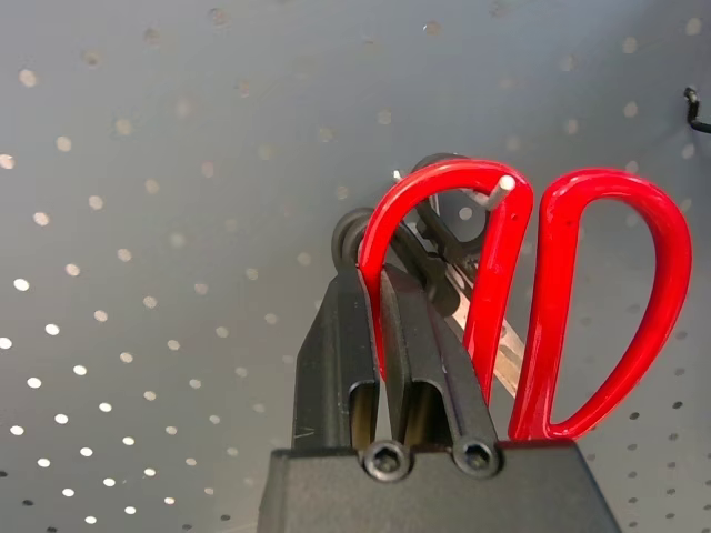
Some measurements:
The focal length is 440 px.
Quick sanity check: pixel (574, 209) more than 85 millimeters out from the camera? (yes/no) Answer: Yes
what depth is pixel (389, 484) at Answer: About 65 millimeters
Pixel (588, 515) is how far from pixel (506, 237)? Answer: About 77 millimeters
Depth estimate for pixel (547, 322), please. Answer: About 129 millimeters
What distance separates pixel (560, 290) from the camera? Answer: About 126 millimeters
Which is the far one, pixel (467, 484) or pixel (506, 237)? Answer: Pixel (506, 237)
